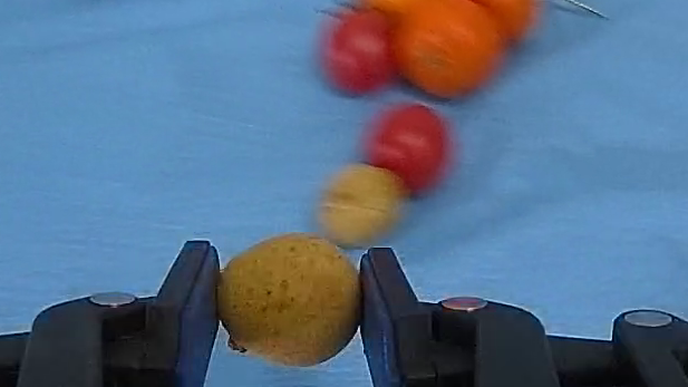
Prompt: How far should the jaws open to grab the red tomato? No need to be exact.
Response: about 27 mm

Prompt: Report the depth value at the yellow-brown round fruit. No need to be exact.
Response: about 128 mm

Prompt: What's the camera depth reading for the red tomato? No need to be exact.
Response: about 311 mm

